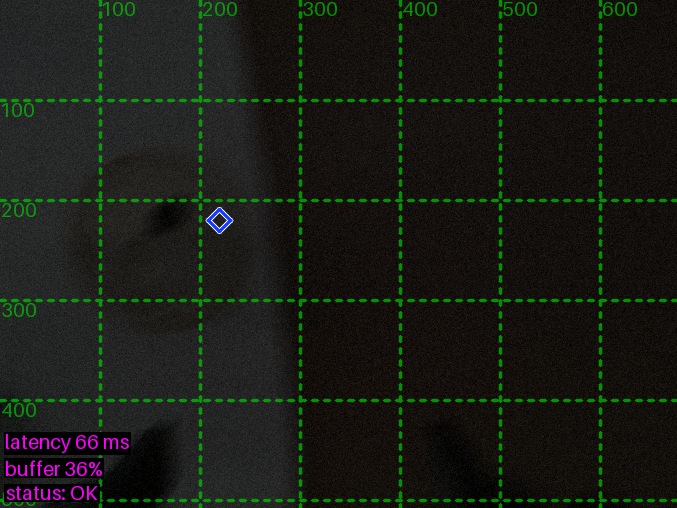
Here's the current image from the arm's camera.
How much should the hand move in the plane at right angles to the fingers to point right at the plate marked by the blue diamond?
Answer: 0.122 meters left and 0.078 meters up, then it's aligned.
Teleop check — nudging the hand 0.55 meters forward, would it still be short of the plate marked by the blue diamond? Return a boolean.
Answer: false
